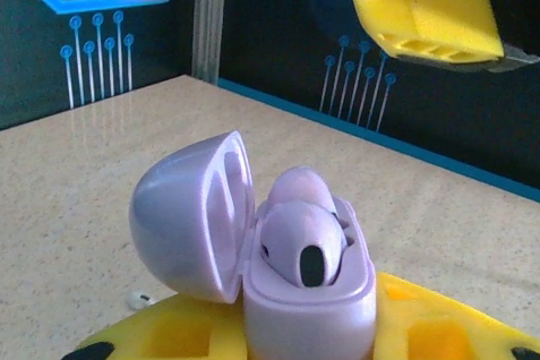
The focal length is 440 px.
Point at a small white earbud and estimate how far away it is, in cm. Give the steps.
Location: (300, 236)
Endpoints: (302, 200), (302, 286)
Size in the image = 286 - 200 = 86 px
True size ~ 1.3 cm
Depth = focal length * true size / size in the image = 440 * 1.3 / 86 = 6.7 cm
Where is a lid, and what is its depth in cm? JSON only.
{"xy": [193, 204], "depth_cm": 5.9}
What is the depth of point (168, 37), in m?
0.782
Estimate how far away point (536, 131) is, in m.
0.634
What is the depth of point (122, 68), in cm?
71.4
